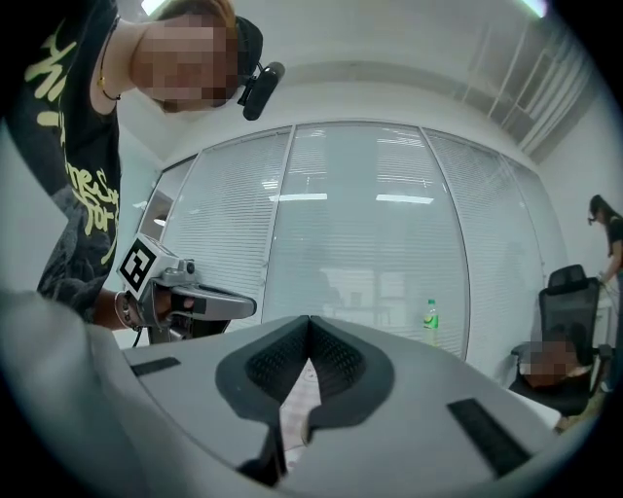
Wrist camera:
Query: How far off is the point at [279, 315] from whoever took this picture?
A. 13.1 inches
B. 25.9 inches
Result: B
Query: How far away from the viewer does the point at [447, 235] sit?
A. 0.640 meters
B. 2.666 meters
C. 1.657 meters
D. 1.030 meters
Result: A
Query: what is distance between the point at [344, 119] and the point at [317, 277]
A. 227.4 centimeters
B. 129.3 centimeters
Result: B
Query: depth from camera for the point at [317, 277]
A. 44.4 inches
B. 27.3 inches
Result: B
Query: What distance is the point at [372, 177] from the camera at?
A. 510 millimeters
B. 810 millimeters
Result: B
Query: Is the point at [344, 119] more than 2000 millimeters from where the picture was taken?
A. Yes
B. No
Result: B
